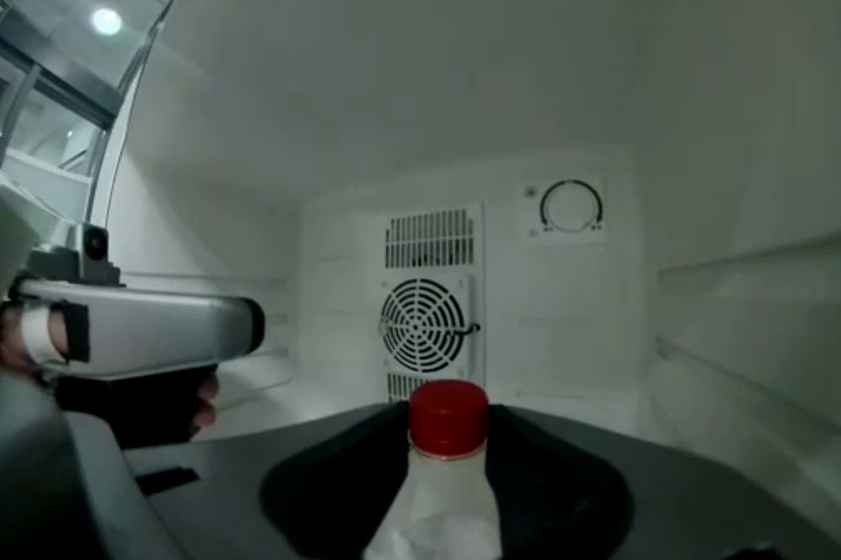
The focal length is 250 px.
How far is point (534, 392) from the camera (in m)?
0.174
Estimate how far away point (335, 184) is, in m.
0.249
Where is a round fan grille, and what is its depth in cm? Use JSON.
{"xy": [423, 328], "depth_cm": 20.5}
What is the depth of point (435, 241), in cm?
21.7
